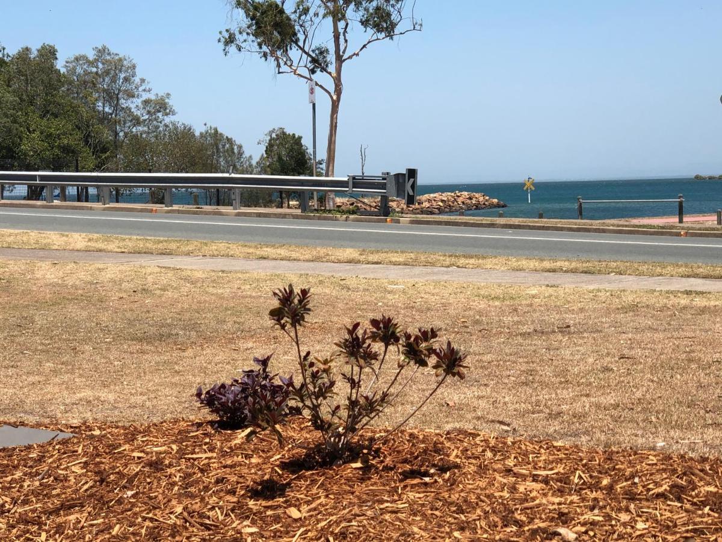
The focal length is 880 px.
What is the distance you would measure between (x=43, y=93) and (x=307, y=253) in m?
47.6

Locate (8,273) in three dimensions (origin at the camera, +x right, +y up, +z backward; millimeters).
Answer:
(-4563, -35, -11359)

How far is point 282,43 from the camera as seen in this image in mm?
32875

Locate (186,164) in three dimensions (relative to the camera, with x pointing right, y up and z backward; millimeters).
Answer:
(-10725, 6553, -53906)

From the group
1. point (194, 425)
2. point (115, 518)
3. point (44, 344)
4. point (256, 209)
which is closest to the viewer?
point (115, 518)

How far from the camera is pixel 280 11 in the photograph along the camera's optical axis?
32.4 metres

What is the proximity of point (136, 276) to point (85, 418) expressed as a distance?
6237 mm

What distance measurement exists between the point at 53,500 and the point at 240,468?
2.74 ft

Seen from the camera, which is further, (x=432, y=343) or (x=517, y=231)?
(x=517, y=231)

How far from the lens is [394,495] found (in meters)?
3.77

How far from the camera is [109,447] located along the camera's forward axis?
450cm

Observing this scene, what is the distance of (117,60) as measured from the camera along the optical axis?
228 feet

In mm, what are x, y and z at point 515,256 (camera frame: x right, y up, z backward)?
(2612, 239, -14867)

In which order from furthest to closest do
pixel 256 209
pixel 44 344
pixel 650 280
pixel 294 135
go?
pixel 294 135 > pixel 256 209 > pixel 650 280 > pixel 44 344

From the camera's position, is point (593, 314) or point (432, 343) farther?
point (593, 314)

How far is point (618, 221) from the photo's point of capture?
28.2 meters

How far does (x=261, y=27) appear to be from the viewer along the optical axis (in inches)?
1292

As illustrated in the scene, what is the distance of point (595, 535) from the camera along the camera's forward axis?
11.0 ft

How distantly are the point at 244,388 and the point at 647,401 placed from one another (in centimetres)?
258

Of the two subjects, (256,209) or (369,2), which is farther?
(369,2)

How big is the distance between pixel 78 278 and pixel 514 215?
231ft

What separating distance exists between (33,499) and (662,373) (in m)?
4.33

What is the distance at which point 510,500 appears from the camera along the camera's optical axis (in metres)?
3.67
